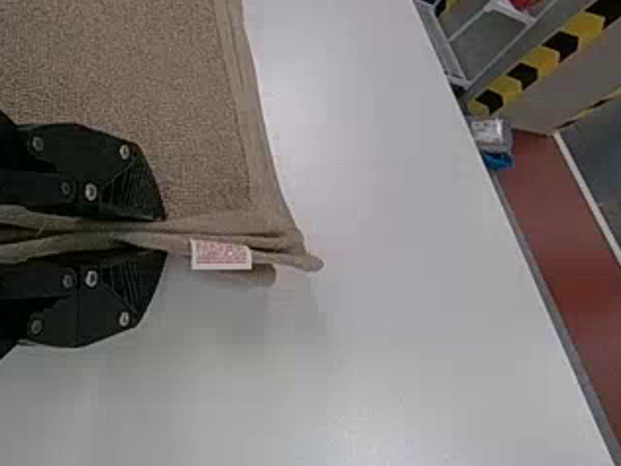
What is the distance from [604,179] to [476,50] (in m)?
1.463

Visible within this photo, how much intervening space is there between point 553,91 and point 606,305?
1.111 m

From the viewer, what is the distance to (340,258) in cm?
28.0

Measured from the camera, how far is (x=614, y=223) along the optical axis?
2628mm

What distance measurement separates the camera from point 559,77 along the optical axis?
2046 mm

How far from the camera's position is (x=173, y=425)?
19.0 centimetres

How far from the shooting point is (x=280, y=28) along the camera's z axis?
1.175 ft

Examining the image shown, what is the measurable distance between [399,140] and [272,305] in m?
0.200

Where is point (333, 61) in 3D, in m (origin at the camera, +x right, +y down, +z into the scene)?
(0.020, -0.149, 0.371)

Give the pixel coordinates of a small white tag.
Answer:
[221,256]

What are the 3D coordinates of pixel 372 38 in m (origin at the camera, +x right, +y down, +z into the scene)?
(0.061, -0.191, 0.417)

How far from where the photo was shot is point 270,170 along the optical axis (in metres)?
0.279

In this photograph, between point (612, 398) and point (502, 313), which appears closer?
point (502, 313)

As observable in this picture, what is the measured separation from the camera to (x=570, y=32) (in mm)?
1788

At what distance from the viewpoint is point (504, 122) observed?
2.010m

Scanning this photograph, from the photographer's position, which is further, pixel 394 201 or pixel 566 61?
pixel 566 61

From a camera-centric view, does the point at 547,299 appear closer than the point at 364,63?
No
